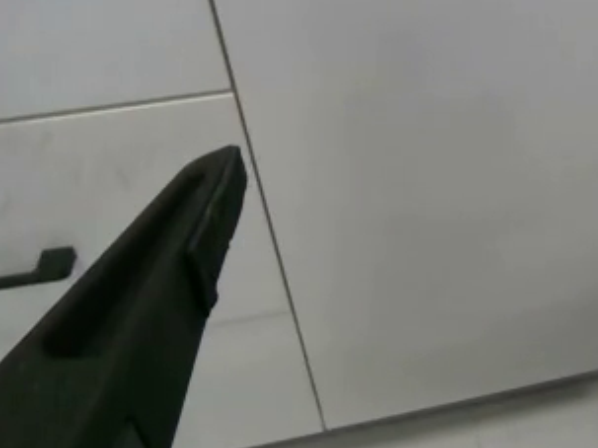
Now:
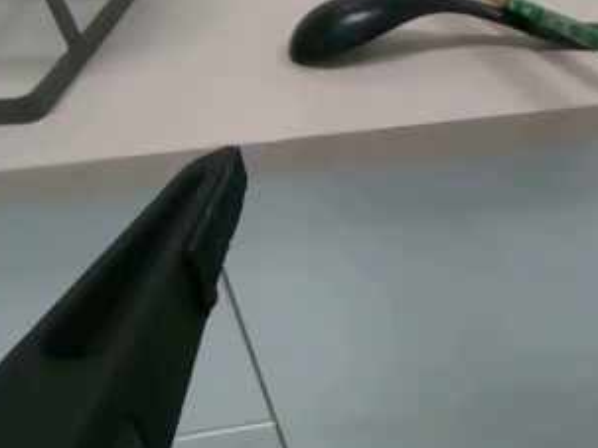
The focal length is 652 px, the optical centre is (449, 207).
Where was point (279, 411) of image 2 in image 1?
[240, 66]
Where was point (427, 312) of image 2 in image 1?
out of view
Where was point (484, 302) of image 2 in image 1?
out of view
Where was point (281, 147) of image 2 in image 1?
out of view
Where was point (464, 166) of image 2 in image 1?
out of view
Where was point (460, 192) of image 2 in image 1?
out of view
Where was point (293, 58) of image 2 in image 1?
out of view
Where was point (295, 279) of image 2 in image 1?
out of view
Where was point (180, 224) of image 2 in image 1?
on the gripper
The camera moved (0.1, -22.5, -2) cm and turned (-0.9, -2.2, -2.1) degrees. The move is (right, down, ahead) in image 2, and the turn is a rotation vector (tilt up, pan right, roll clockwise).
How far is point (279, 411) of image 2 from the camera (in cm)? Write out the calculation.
Match in image 1: (240, 66)
Lens distortion: small
With the camera's turn undone = (240, 66) rotated by (0.9, 2.2, 2.1) degrees = (272, 50)
Disparity in y = 50 - 411 = -361 px
Pixels from centre = 50 - 207 = -157 px
Depth = (focal length * move down - pixels from centre * move ahead) / disparity = (652 * (-22.5) - (-157) * (-2)) / (-361) = (-14670 - 314) / (-361) = -14984 / (-361) = 41.5 cm
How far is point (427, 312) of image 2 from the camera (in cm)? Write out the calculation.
Match in image 1: out of view, so can't triangulate
Depth by eye ~ 37.4 cm
